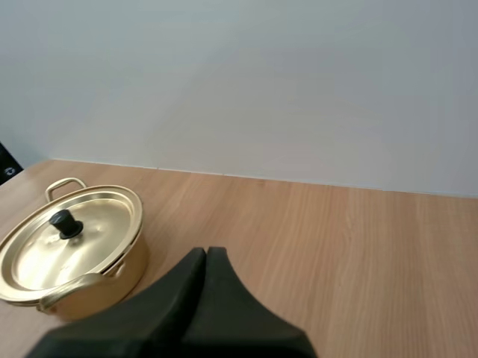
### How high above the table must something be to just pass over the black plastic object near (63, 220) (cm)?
It reaches 10.2 centimeters.

